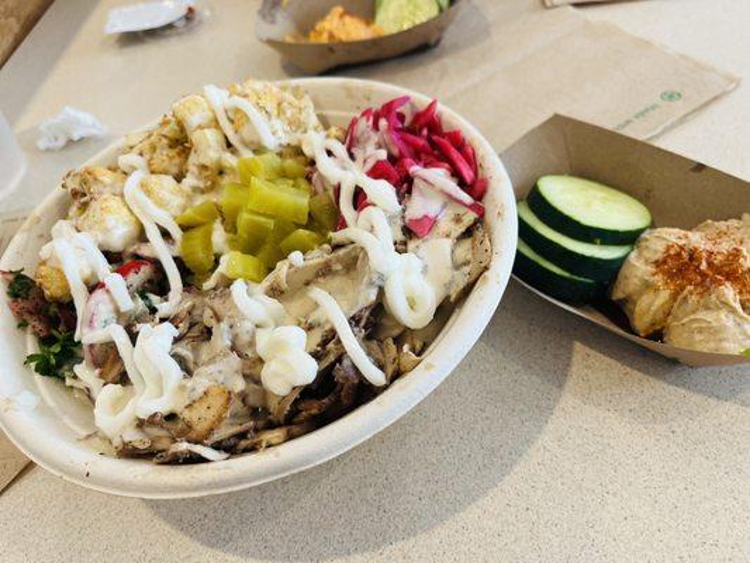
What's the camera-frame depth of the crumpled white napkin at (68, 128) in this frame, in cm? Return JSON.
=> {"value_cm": 45.8}
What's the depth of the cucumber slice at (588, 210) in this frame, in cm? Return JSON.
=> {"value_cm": 32.9}
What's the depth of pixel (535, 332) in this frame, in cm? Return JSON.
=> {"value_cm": 32.7}
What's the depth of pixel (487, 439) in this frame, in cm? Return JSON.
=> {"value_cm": 29.9}
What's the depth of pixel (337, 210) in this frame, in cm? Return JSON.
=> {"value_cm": 32.0}
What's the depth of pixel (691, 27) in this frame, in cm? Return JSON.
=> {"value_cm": 46.2}
